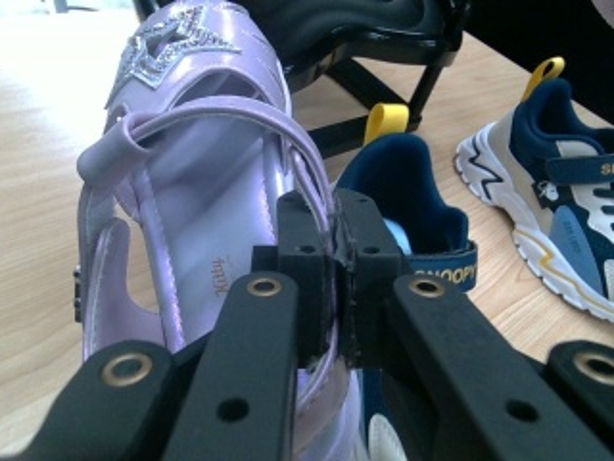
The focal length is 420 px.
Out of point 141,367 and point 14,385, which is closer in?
point 141,367
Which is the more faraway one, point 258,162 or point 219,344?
point 258,162
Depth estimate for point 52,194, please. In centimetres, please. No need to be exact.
around 29 cm
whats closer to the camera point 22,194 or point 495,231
point 22,194
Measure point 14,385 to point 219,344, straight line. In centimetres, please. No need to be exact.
around 21 cm
